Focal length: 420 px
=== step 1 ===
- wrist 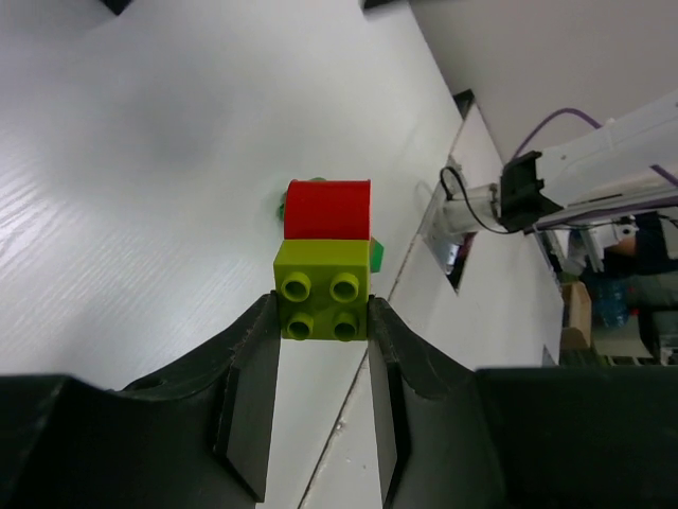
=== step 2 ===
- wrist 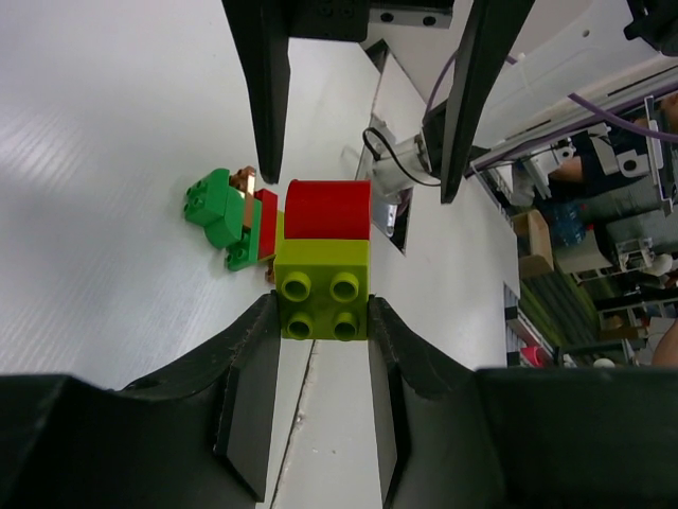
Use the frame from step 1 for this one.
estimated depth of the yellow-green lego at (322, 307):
14 cm.
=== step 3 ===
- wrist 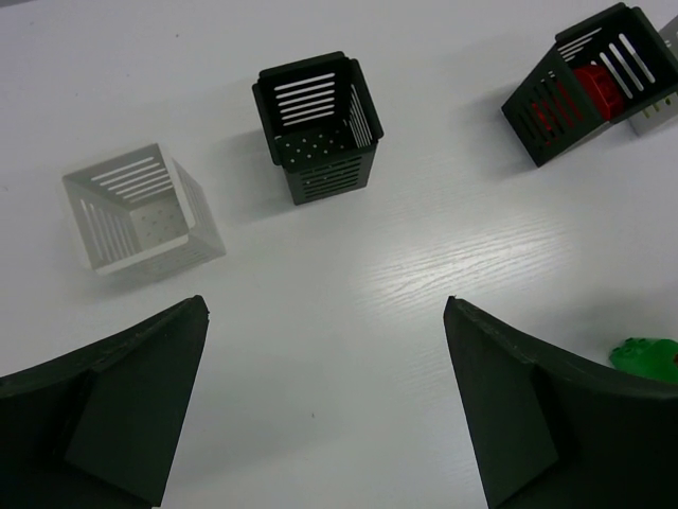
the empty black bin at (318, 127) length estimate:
12 cm.
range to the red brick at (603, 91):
38 cm.
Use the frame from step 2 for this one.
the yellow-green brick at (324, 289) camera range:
14 cm.
